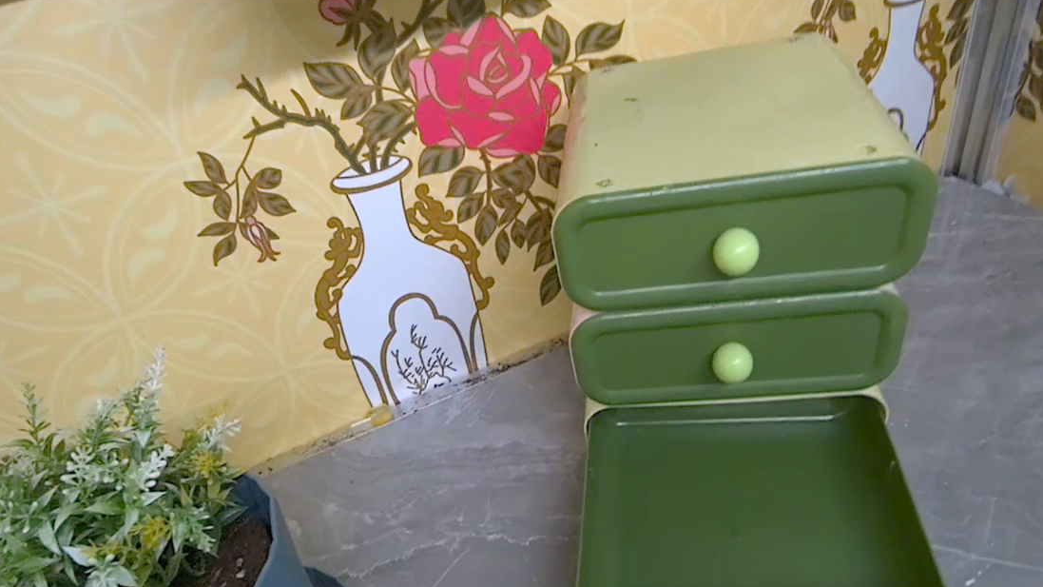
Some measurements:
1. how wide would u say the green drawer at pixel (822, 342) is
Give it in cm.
6.0
